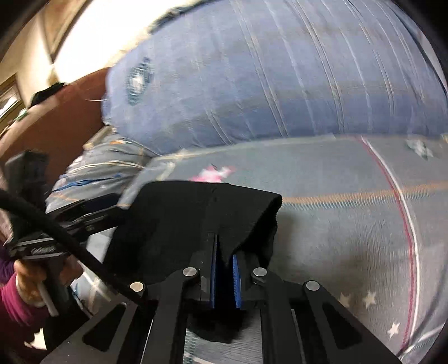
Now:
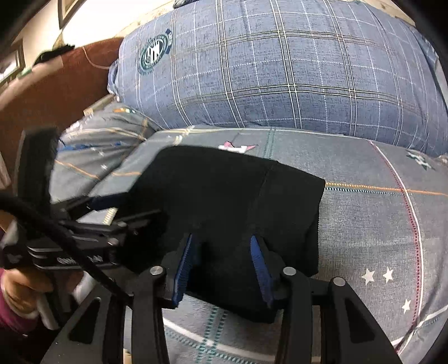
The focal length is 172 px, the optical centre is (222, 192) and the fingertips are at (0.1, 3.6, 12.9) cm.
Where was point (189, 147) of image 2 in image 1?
[164, 182]
